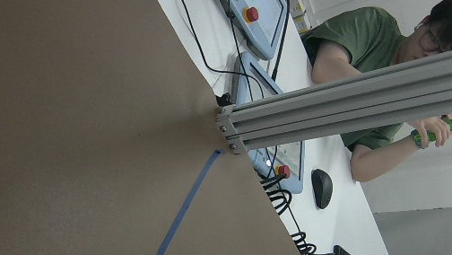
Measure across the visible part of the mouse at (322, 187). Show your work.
Physical size: about 10.4 cm
Edge pixels: (319, 169), (326, 206)
Size in pixels = sqrt((326 - 319)^2 + (206 - 169)^2) = 38 px
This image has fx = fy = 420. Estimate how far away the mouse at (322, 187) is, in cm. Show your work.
Distance = focal length * physical size / size in pixels = 420 * 10.4 / 38 = 114.9 cm
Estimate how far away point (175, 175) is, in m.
0.497
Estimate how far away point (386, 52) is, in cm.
130.7
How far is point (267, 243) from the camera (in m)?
0.658
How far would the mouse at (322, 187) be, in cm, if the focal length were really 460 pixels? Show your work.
Distance = focal length * physical size / size in pixels = 460 * 10.4 / 38 = 125.9 cm
